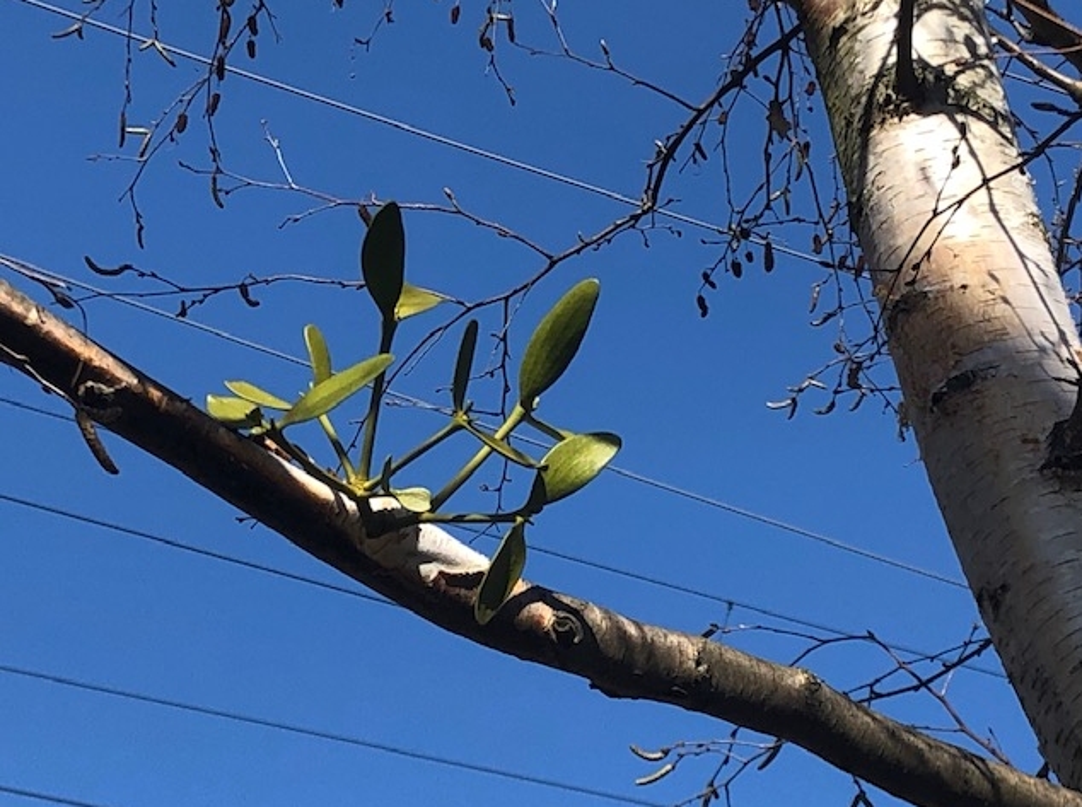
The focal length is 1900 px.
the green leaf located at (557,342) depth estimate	59.7 cm.
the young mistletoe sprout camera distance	57.1 cm.
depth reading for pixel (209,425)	54.5 cm.
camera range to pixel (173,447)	54.1 cm.
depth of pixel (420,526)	57.9 cm.
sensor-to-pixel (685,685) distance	62.1 cm.
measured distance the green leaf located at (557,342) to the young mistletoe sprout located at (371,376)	6.3 cm.
